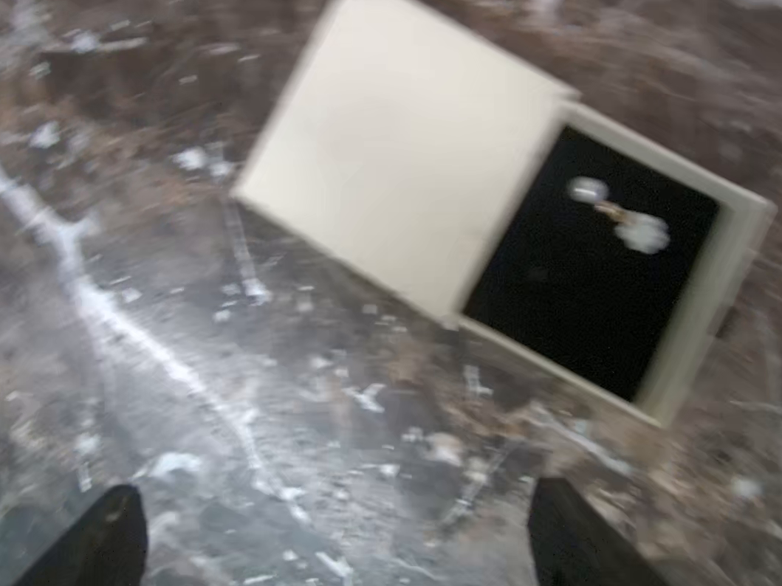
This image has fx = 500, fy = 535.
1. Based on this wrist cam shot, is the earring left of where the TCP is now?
nope
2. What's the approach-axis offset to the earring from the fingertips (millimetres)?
87
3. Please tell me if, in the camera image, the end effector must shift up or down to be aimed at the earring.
up
